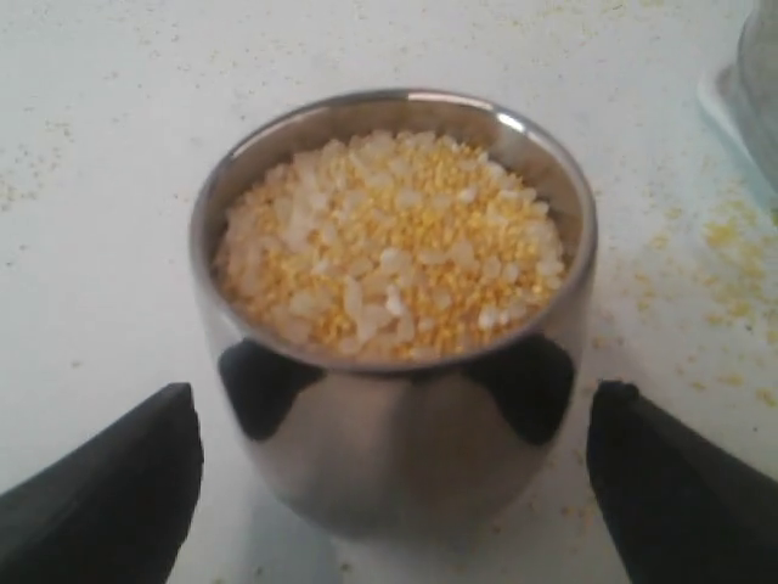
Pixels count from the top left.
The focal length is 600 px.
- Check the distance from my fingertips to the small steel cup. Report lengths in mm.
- About 29 mm
